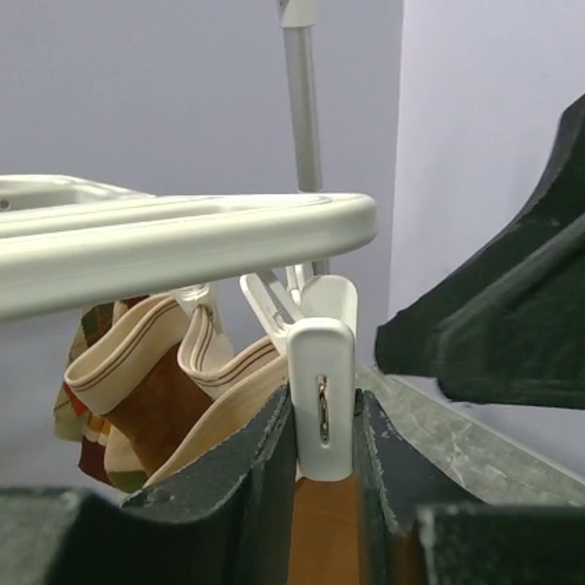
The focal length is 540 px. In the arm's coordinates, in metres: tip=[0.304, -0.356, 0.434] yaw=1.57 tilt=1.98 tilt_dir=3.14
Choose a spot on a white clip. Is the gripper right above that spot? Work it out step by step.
White clip: at (322, 358)
Where the gripper would land: (328, 400)
Gap right in the image ≈ 0.000 m
Gap up in the image ≈ -0.019 m, ignoring height (the point only appears above the landing spot because of the viewpoint)
Image right, in the arm's axes = (cos(yaw), sin(yaw)) = (cos(1.57), sin(1.57)) = (0.001, 1.000)
Image up, in the arm's axes = (-sin(yaw), cos(yaw)) = (-1.000, 0.001)
Move = gap right × image right + gap up × image up = 0.000 × (0.001, 1.000) + (-0.019) × (-1.000, 0.001) = (0.019, 0.000) m
Goal = tip + move = (0.304, -0.356) + (0.019, 0.000) = (0.323, -0.356) m
Distance to move = √(0.019² + 0.000²) = 0.019 m
Lined up (within 0.02 m)? 0.019 < 0.02, so yes
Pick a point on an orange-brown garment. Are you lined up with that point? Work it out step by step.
Orange-brown garment: at (325, 582)
Where the gripper would land: (328, 400)
Gap right in the image ≈ -0.004 m
Gap up in the image ≈ 0.033 m, ignoring height (the point only appears below the landing spot because of the viewpoint)
Image right, in the arm's axes = (cos(yaw), sin(yaw)) = (cos(1.57), sin(1.57)) = (0.001, 1.000)
Image up, in the arm's axes = (-sin(yaw), cos(yaw)) = (-1.000, 0.001)
Move = gap right × image right + gap up × image up = -0.004 × (0.001, 1.000) + 0.033 × (-1.000, 0.001) = (-0.033, -0.004) m
Goal = tip + move = (0.304, -0.356) + (-0.033, -0.004) = (0.271, -0.360) m
Distance to move = √((-0.033)² + (-0.004)²) = 0.033 m
Lined up (within 0.02 m)? 0.033 ≥ 0.02, so no
